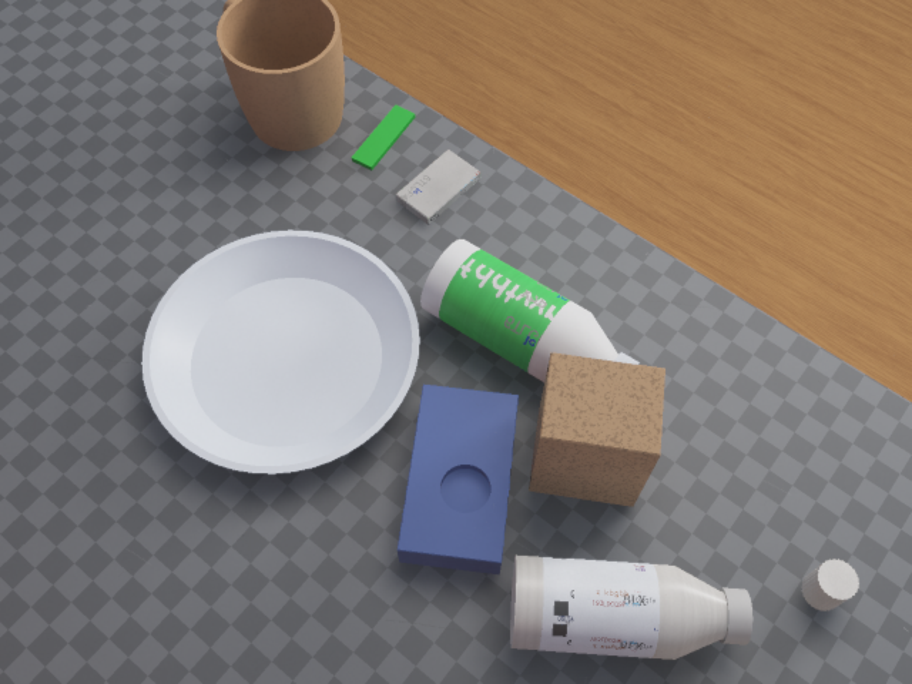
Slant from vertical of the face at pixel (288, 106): 3°
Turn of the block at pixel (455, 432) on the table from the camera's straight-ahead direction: 7°
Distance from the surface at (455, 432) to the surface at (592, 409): 0.098 meters
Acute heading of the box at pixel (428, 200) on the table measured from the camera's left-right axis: 48°
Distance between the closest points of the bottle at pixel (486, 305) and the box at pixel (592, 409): 0.004 meters
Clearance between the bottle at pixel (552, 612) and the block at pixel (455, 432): 0.007 meters
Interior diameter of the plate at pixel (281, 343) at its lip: 0.170 meters
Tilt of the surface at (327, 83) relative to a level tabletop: 88°
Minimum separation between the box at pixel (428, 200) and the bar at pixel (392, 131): 0.033 meters
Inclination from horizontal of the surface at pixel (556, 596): 4°
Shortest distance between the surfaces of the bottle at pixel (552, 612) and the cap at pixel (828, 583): 0.043 meters
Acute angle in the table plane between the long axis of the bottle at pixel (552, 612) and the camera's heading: 87°
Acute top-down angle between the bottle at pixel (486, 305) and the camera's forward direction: 56°
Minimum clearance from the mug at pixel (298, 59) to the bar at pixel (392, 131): 0.026 meters
